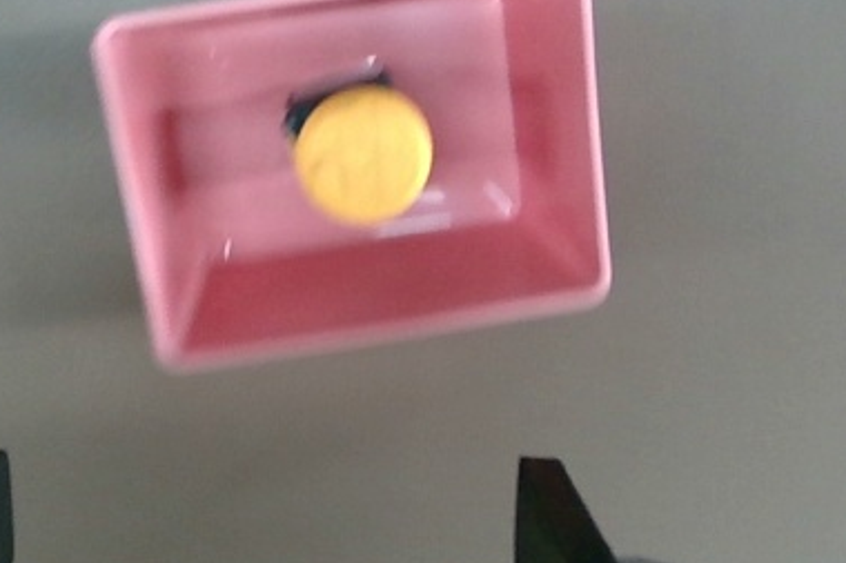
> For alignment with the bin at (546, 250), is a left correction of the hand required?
No
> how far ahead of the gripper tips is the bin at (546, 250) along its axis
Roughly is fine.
Roughly 15 centimetres ahead of the tips.
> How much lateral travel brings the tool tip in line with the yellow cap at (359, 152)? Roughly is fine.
For the yellow cap at (359, 152): 2 centimetres right.
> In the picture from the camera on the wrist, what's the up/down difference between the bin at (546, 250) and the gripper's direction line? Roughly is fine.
Just 1 centimetre up.
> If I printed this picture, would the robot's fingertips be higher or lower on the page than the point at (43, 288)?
In the picture, the robot's fingertips appear lower than the point at (43, 288).
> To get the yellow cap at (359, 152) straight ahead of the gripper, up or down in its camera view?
Head up to aim at the yellow cap at (359, 152).
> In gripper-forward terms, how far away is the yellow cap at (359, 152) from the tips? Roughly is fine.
8 centimetres more.
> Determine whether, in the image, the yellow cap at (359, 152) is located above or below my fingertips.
In the image, the yellow cap at (359, 152) is above the fingertips.
